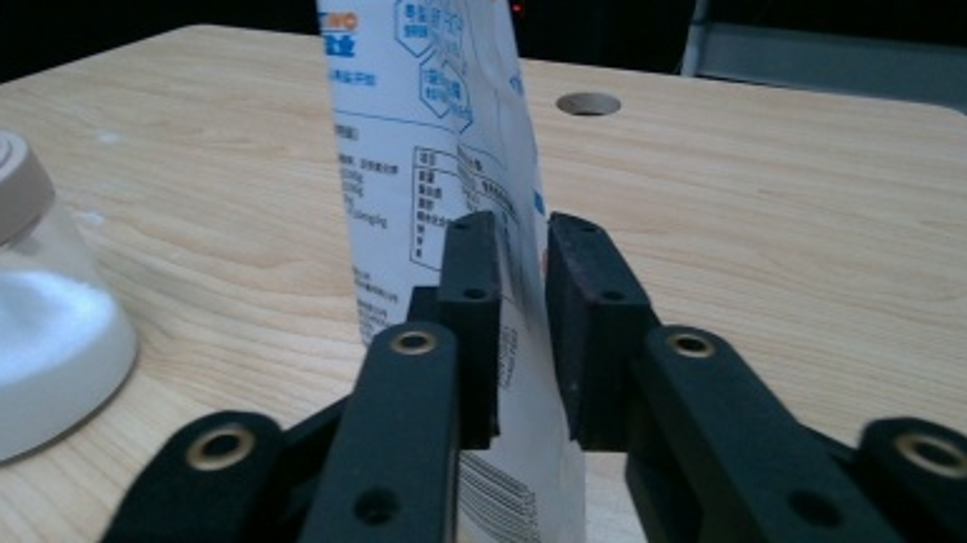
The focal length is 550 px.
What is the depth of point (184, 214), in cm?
31.6
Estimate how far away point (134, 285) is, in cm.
26.5
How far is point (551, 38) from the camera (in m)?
1.729
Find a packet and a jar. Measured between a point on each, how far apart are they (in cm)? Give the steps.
Packet: at (430, 114), depth ≈ 10.0 cm
Jar: at (38, 333), depth ≈ 18.0 cm
Gap across the image ≈ 14.7 cm
Depth gap = 18.0 - 10.0 = 8.0 cm
Straight-line distance = √(gap across the image² + depth gap²) = √(14.7² + 8.0²) = 16.7 cm
